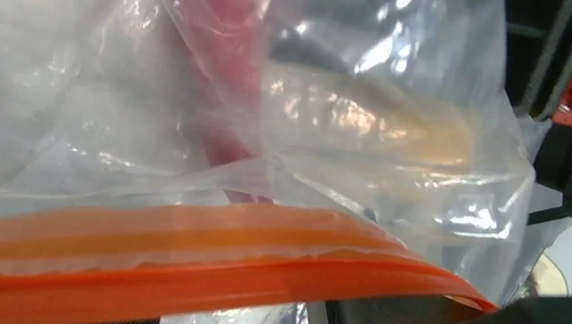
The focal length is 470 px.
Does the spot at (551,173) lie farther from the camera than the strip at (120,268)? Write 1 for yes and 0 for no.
1

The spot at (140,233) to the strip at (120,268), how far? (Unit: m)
0.022 metres

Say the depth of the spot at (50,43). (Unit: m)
0.112 metres

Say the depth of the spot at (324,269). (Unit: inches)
3.6 inches

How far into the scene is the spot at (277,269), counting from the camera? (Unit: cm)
9.1 centimetres

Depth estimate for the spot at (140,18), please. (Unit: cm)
12.7 centimetres

